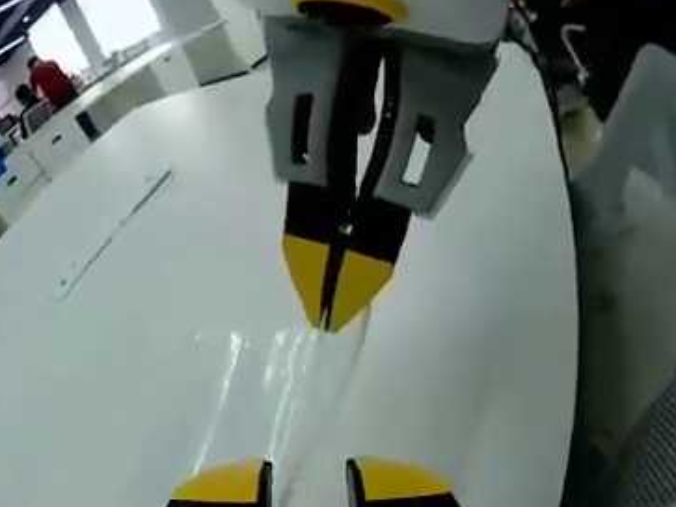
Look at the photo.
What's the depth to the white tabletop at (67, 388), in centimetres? 31.6 centimetres
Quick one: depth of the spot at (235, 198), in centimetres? 47.7 centimetres
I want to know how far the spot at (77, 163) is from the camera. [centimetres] 92.6 centimetres
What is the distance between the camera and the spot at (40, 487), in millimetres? 233 millimetres
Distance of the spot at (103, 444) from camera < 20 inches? yep
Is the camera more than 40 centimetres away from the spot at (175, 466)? nope
